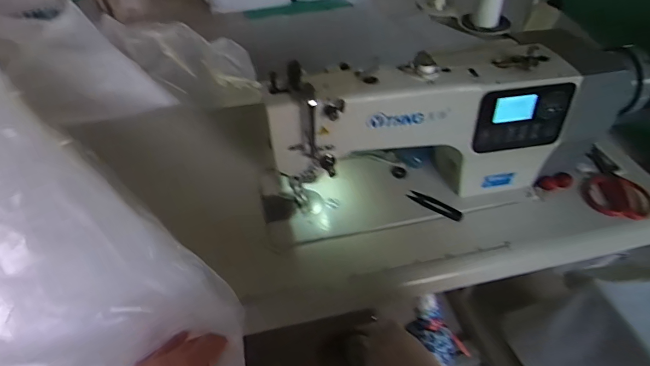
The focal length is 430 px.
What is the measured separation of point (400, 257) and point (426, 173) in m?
0.197

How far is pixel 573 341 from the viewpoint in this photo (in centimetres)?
92.7

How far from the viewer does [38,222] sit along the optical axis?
0.388 meters

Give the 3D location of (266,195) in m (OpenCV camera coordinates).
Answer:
(-0.105, 0.023, 0.773)

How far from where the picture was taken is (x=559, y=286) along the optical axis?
3.396 ft

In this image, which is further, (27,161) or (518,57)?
(518,57)

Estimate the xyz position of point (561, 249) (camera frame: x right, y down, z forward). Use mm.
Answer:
(383, 108, 697)

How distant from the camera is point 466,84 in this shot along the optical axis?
620 mm

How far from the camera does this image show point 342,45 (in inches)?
69.33

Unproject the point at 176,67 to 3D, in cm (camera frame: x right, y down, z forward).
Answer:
(-51.6, -40.1, 149.4)

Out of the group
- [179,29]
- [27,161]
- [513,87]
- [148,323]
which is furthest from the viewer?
[179,29]

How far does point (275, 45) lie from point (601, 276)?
5.889 feet

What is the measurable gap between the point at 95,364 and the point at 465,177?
1.882 feet

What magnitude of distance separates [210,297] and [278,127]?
0.246 m

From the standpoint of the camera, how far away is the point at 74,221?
40.9 centimetres

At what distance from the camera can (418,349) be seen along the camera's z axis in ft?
2.518

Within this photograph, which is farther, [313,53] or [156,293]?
[313,53]

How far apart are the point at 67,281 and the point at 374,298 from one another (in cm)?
41.9

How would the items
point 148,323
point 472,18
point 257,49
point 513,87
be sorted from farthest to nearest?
1. point 257,49
2. point 472,18
3. point 513,87
4. point 148,323

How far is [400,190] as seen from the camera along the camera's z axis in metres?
0.779

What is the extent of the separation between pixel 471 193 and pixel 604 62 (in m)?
0.315

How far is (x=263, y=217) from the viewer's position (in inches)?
28.49

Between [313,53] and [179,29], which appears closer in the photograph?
[179,29]
